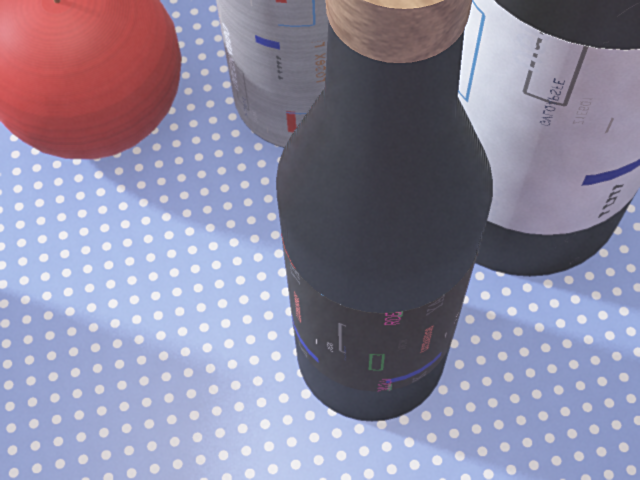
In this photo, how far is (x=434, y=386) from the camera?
1.267ft

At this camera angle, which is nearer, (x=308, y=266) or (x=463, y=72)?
(x=308, y=266)

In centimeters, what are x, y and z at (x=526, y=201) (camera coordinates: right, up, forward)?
(7.4, 1.4, 35.6)

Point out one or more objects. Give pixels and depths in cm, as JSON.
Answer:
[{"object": "bottle", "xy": [382, 207], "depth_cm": 24.4}]

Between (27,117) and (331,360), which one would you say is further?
(27,117)

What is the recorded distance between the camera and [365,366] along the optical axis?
1.073ft

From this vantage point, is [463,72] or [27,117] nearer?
[463,72]

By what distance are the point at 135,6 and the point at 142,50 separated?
18mm

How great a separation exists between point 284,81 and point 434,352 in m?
0.125

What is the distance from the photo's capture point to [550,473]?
377 mm

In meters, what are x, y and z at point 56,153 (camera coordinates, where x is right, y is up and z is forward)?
(-0.108, 0.035, 0.408)

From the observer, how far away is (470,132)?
9.91 inches

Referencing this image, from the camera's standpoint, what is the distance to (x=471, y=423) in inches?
15.19

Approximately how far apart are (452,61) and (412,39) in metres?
0.019

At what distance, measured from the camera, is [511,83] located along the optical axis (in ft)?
0.991

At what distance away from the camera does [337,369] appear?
1.112 ft

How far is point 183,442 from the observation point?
385 mm

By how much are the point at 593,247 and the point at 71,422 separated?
21.9cm
